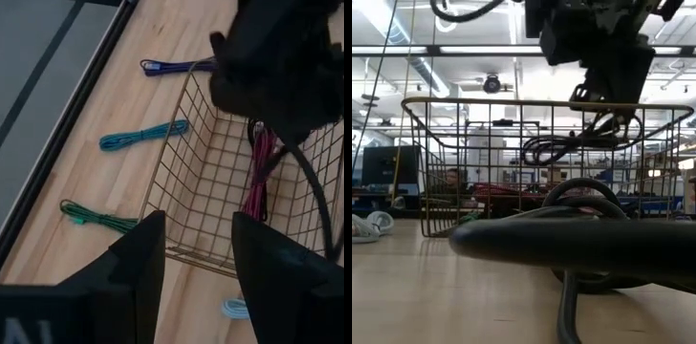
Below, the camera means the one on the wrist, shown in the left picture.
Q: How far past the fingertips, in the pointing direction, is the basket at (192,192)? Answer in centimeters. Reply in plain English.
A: Only counting the approach direction, the basket at (192,192) is forward of the fingertip plane by 37.5 centimeters.
